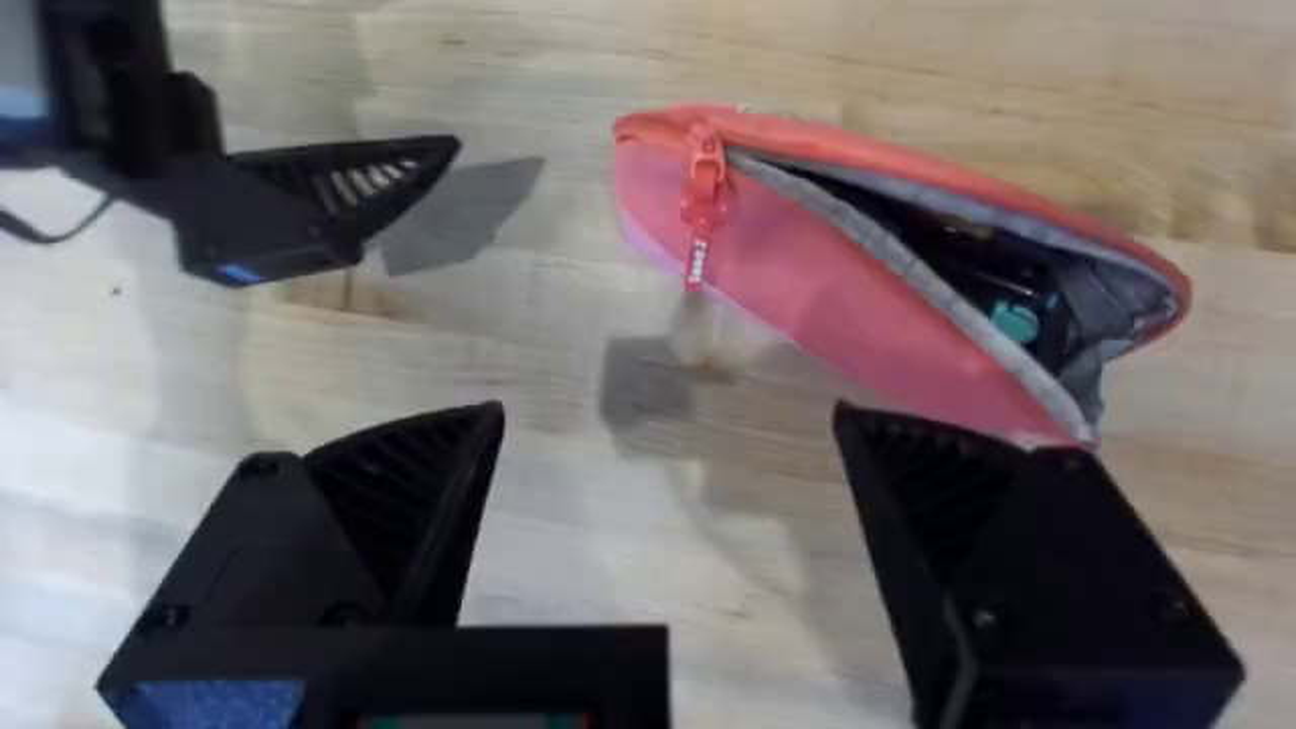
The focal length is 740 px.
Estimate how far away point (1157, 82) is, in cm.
32.4
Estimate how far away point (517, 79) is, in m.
0.374
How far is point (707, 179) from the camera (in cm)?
26.8
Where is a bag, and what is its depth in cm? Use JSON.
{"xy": [916, 272], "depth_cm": 27.4}
